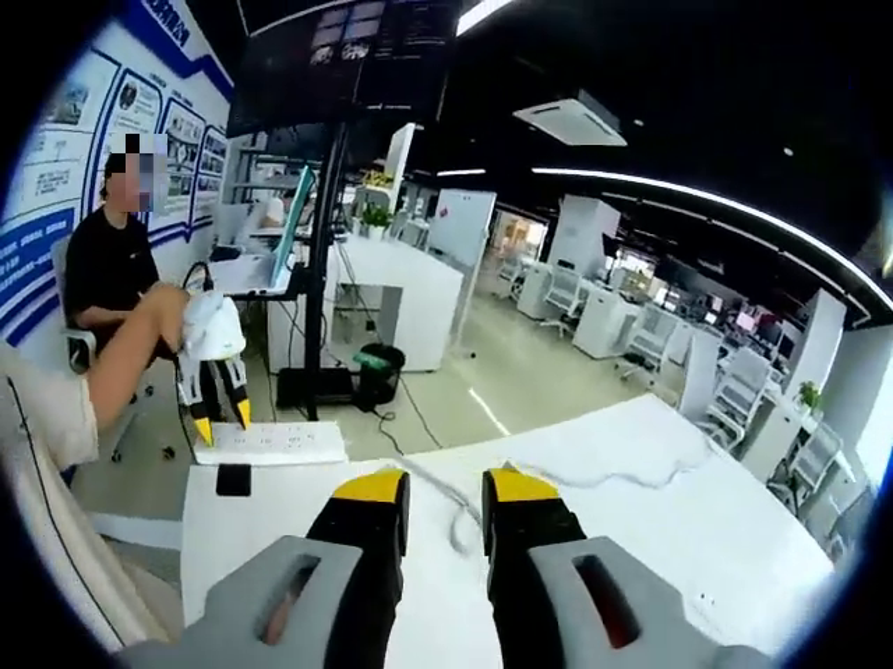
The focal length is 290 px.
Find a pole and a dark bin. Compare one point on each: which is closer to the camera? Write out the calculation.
Pole: at (329, 173), depth ≈ 59.2 cm
Dark bin: at (377, 389), depth ≈ 163.3 cm
Compare the depths: 59.2 < 163.3
Closer: pole
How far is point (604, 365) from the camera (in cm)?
311.7
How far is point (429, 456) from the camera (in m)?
0.414
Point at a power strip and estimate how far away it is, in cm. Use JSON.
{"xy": [268, 445], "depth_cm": 32.8}
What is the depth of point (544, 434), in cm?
52.3
